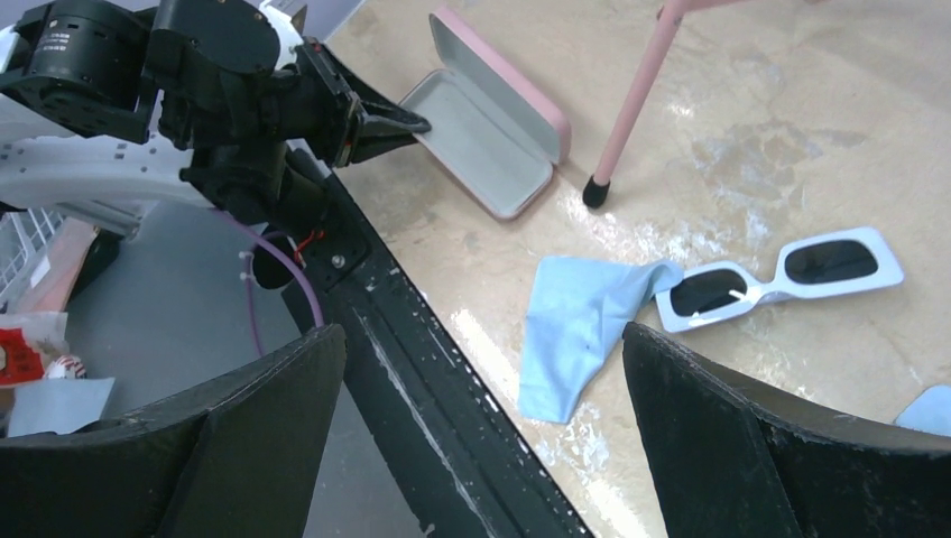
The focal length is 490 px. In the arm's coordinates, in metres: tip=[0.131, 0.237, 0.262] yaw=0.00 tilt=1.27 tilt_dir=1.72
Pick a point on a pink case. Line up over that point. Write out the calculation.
Pink case: pixel (497, 139)
Spot straight below the gripper: (629, 437)
Error right in the picture ≈ -0.087 m
Error up in the picture ≈ 0.278 m
Picture right, in the arm's axes = (cos(yaw), sin(yaw)) = (cos(0.00), sin(0.00)) = (1.000, 0.000)
Picture up, in the arm's axes = (-sin(yaw), cos(yaw)) = (0.000, 1.000)
Move = error right × picture right + error up × picture up = -0.087 × (1.000, 0.000) + 0.278 × (0.000, 1.000) = (-0.087, 0.278) m
New position = tip + move = (0.131, 0.237) + (-0.087, 0.278) = (0.044, 0.515) m
Length of the move = √((-0.087)² + 0.278²) = 0.291 m
Lined up before the move (within 0.02 m)? 0.291 ≥ 0.02, so no
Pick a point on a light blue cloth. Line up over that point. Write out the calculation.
Light blue cloth: pixel (589, 291)
Spot straight below the gripper: (629, 437)
Error right in the picture ≈ -0.017 m
Error up in the picture ≈ 0.115 m
Picture right, in the arm's axes = (cos(yaw), sin(yaw)) = (cos(0.00), sin(0.00)) = (1.000, 0.000)
Picture up, in the arm's axes = (-sin(yaw), cos(yaw)) = (0.000, 1.000)
Move = error right × picture right + error up × picture up = -0.017 × (1.000, 0.000) + 0.115 × (0.000, 1.000) = (-0.017, 0.115) m
New position = tip + move = (0.131, 0.237) + (-0.017, 0.115) = (0.114, 0.352) m
Length of the move = √((-0.017)² + 0.115²) = 0.116 m
Lined up before the move (within 0.02 m)? 0.116 ≥ 0.02, so no
